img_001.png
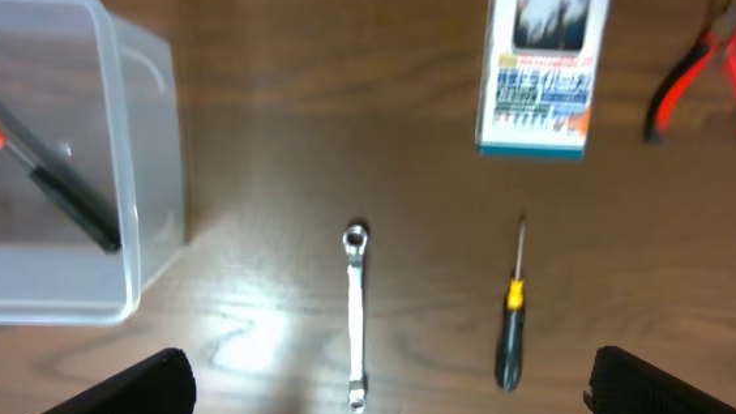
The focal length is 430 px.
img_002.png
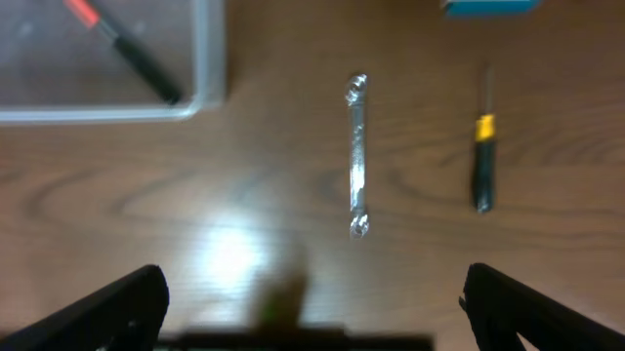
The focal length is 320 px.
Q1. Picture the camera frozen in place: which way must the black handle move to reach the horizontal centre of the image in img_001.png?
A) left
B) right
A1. A

